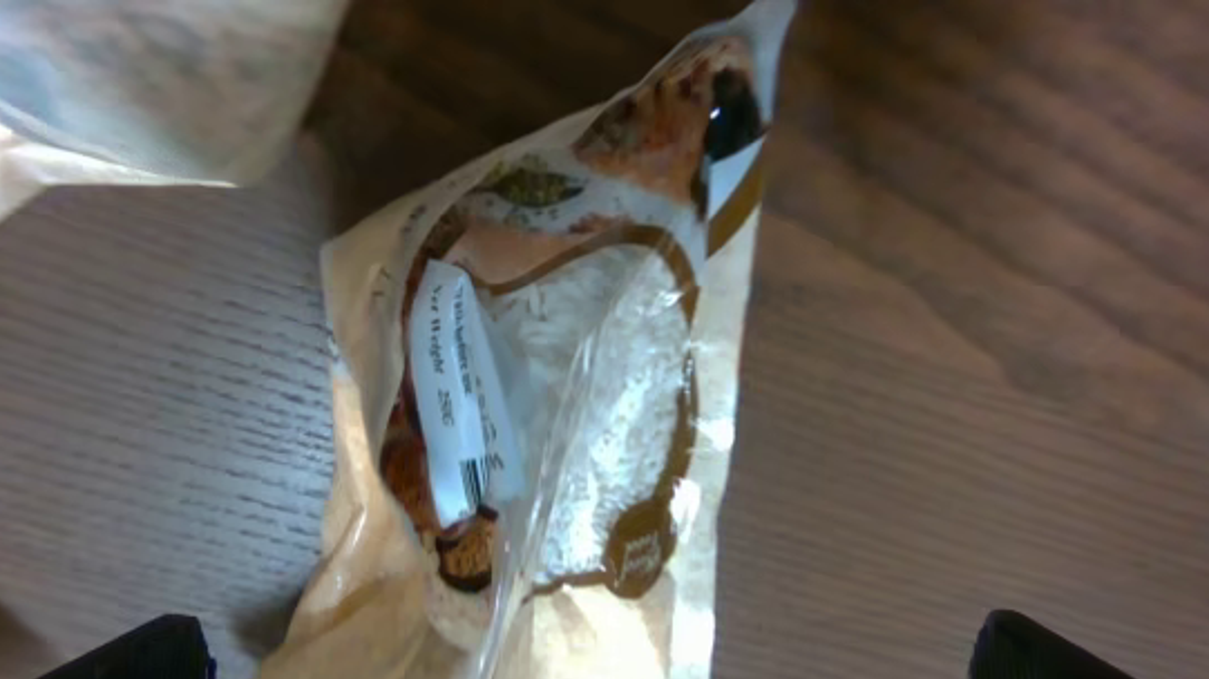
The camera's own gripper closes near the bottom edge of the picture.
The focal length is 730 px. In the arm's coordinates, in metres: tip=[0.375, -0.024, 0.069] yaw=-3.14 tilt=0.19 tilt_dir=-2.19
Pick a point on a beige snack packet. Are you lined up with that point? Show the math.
Beige snack packet: at (486, 673)
Spot straight below the gripper: (531, 570)
Offset right in the image: about -0.008 m
Offset up in the image: about -0.021 m
Image right, in the arm's axes = (cos(yaw), sin(yaw)) = (cos(-3.14), sin(-3.14)) = (-1.000, -0.002)
Image up, in the arm's axes = (-sin(yaw), cos(yaw)) = (0.002, -1.000)
Move = offset right * image right + offset up * image up = -0.008 * (-1.000, -0.002) + (-0.021) * (0.002, -1.000) = (0.008, 0.021) m
Target = tip + move = (0.375, -0.024) + (0.008, 0.021) = (0.383, -0.003) m
Distance to move = sqrt(0.008^2 + 0.021^2) = 0.022 m
Lined up (within 0.02 m)? 0.022 >= 0.02, so no
